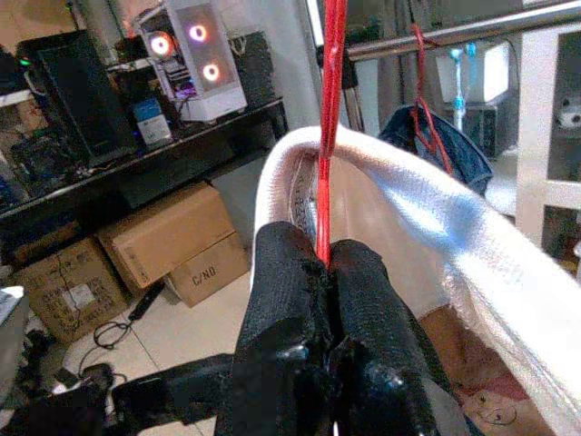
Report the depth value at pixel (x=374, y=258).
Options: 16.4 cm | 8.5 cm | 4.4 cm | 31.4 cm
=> 8.5 cm
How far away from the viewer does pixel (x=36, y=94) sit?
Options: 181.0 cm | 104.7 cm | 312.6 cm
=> 104.7 cm
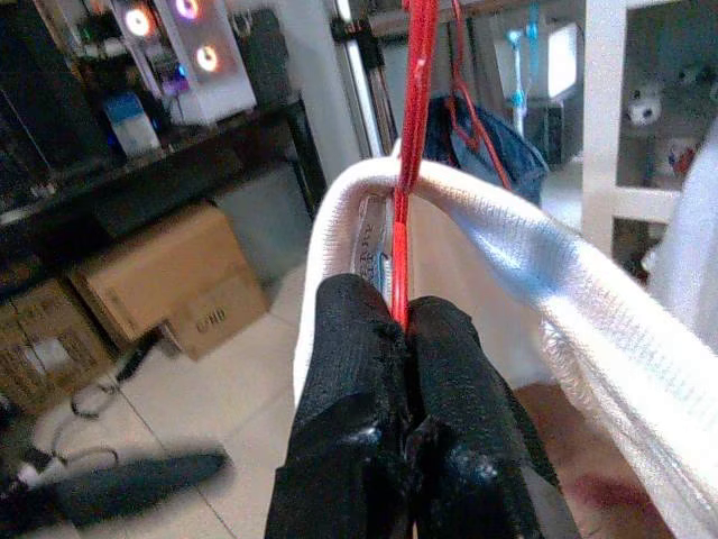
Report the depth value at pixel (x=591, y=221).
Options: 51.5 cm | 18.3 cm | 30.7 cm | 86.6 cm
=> 86.6 cm
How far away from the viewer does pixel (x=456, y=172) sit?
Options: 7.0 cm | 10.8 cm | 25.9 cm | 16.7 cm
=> 10.8 cm
